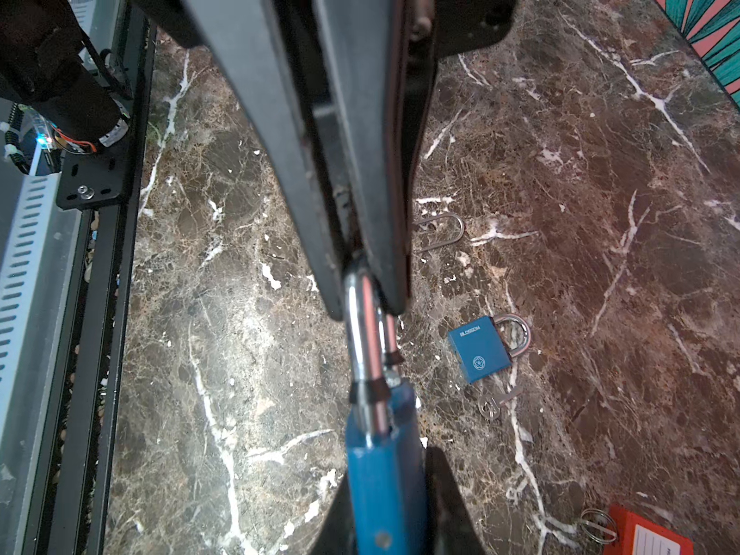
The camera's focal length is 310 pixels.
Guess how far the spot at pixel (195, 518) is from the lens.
Looks like 0.249 meters.
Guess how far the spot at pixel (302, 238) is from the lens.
Looks like 0.065 meters.
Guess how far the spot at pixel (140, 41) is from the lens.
Looks like 0.465 meters.
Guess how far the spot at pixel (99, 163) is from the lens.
Looks like 0.375 meters.
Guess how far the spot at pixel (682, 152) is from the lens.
Looks like 0.332 meters.
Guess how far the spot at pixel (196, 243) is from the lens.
Looks like 0.341 meters.
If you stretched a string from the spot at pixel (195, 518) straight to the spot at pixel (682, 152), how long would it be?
I'd say 0.587 meters.
